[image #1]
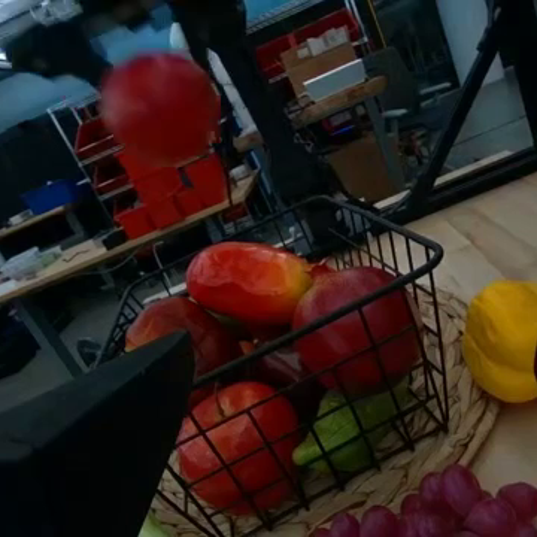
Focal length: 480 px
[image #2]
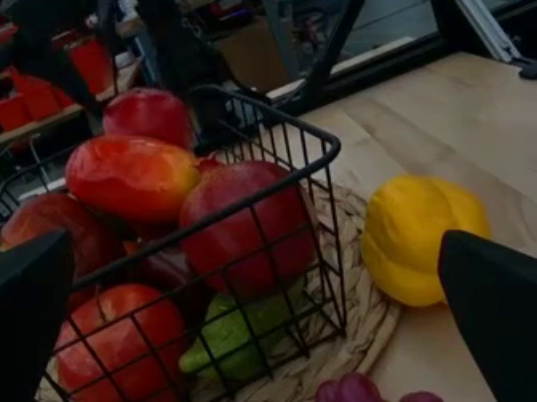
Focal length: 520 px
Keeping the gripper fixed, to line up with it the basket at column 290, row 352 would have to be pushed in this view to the left.
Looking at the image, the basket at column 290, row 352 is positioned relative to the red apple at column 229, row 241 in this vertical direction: down.
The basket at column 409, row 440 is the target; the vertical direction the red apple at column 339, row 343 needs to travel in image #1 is down.
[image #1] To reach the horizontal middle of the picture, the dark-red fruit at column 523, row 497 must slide left.
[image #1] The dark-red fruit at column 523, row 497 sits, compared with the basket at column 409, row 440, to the right in the photo.
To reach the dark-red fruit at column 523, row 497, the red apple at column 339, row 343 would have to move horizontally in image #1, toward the right.
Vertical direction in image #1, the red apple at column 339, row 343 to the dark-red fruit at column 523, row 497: down.
